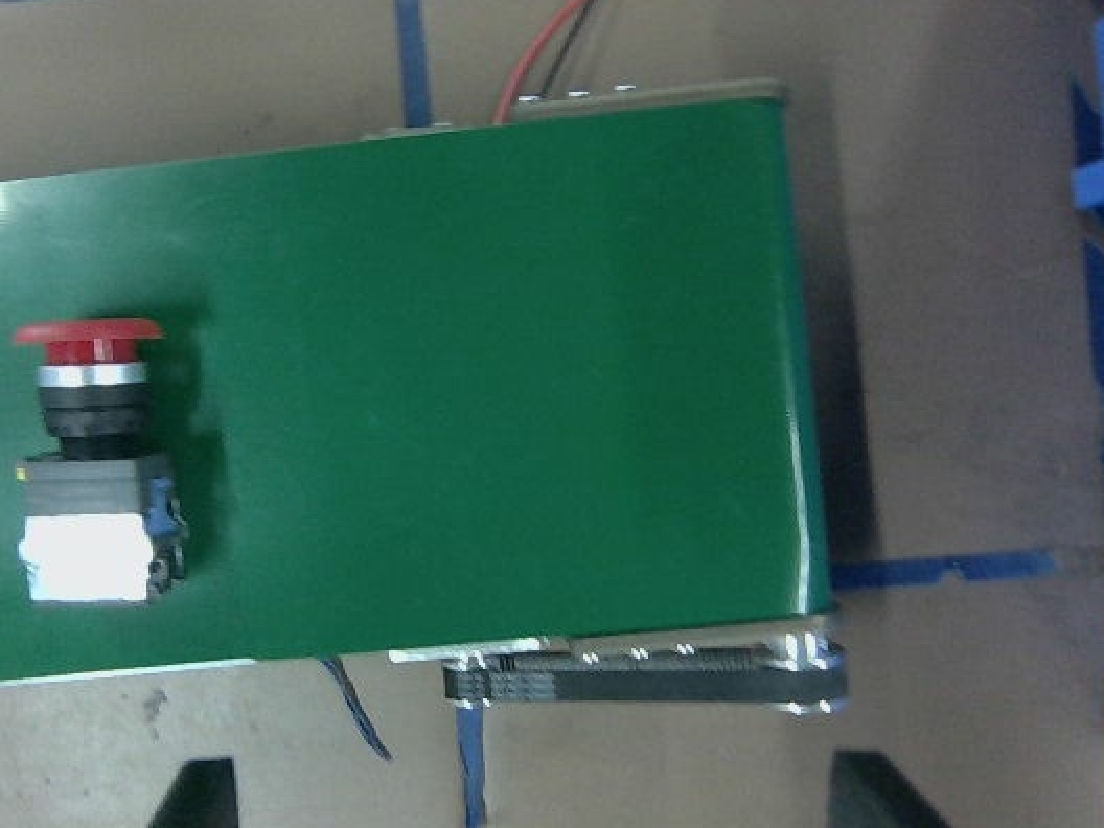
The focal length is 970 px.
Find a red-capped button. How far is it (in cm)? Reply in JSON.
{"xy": [86, 341], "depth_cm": 27.7}
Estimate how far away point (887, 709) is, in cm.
35.3
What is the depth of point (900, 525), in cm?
35.0
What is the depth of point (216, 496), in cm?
29.2
